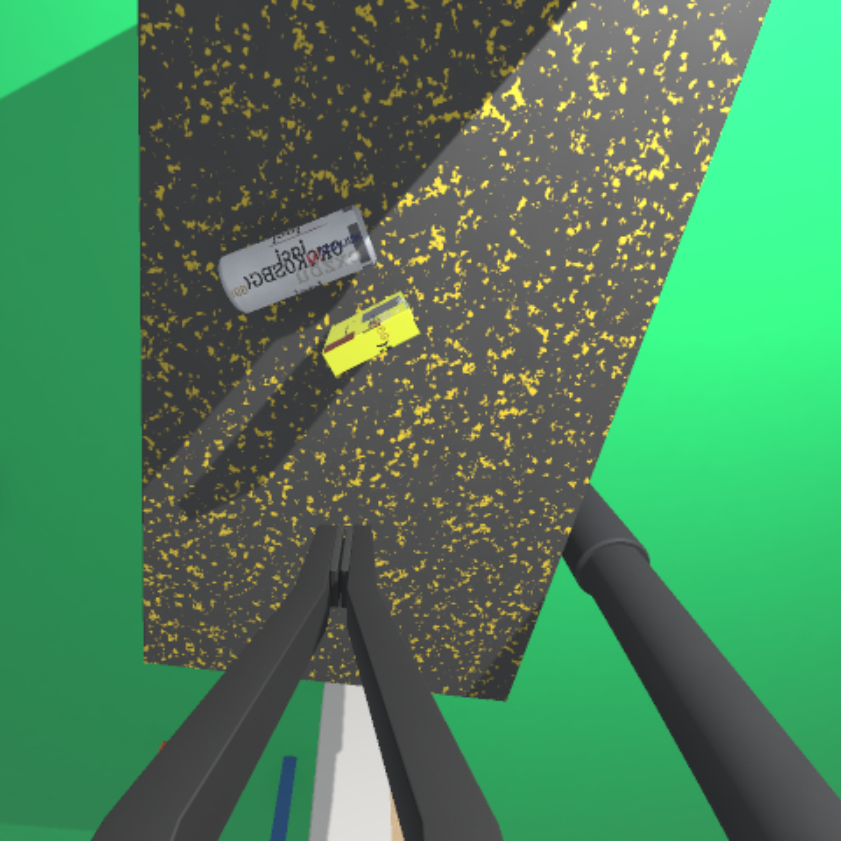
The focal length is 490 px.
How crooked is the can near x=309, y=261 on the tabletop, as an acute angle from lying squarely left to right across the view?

18 degrees

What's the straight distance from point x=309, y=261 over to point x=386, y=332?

9.8 centimetres

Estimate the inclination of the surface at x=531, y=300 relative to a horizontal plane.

0 degrees

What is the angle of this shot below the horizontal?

67 degrees

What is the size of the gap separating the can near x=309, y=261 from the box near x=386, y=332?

3.6 centimetres

